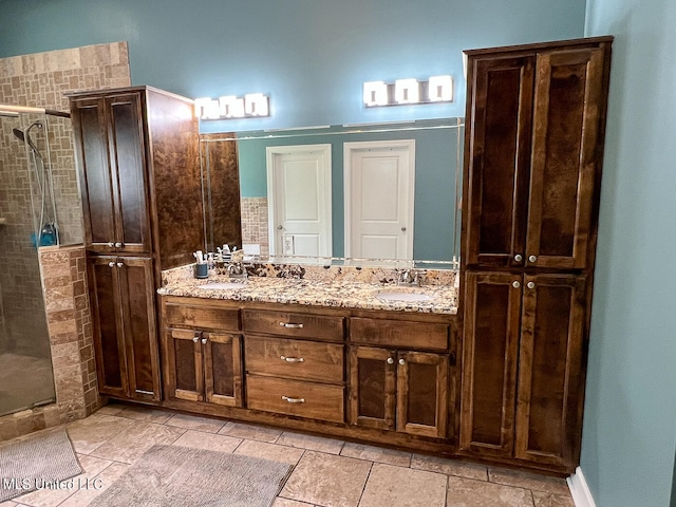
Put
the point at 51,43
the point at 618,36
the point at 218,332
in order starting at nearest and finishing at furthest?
the point at 618,36
the point at 218,332
the point at 51,43

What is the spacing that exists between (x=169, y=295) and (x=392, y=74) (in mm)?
1919

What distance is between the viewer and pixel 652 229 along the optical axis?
4.30 feet

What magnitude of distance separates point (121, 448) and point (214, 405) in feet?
1.79

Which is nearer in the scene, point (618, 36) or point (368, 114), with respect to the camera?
point (618, 36)

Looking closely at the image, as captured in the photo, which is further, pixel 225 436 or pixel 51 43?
pixel 51 43

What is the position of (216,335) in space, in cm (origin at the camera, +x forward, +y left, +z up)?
(242, 73, -49)

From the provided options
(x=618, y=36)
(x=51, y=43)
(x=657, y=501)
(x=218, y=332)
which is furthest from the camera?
(x=51, y=43)

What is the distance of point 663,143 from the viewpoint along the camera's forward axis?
1257mm

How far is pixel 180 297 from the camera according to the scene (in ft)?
8.11

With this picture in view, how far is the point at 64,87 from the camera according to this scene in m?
3.15

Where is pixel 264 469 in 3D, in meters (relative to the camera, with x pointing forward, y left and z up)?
(2.12, 0.38, -1.13)

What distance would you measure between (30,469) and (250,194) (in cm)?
197

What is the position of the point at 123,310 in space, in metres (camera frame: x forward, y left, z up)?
(2.62, 1.40, -0.37)

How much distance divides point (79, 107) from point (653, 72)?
291 cm

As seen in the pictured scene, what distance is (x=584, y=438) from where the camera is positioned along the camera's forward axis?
1876 mm

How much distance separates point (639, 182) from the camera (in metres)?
1.42

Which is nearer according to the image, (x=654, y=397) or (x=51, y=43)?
(x=654, y=397)

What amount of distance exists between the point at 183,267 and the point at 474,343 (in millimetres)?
1889

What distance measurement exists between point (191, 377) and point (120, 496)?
72cm

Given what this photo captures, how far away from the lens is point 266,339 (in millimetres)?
2322

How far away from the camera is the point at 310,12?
255 centimetres

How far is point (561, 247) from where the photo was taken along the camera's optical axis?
184 centimetres
